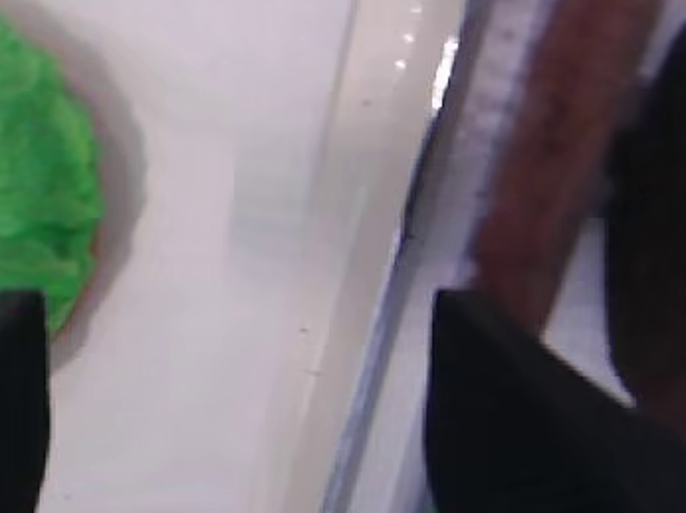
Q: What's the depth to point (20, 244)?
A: 23.4 cm.
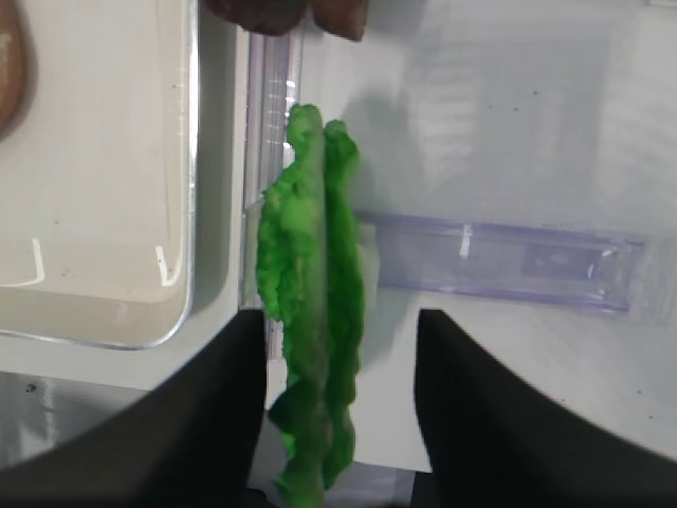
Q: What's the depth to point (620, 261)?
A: 22.2 cm.
